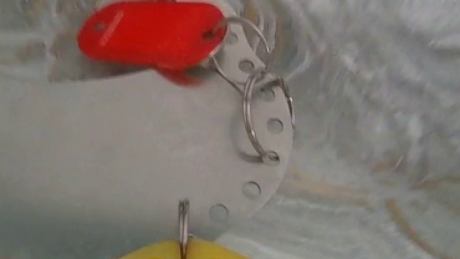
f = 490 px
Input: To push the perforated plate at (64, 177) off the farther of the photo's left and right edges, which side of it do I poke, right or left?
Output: Left.
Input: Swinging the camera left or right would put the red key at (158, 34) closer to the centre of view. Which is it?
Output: Left.
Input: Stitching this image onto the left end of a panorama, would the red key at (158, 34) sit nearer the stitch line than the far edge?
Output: No.
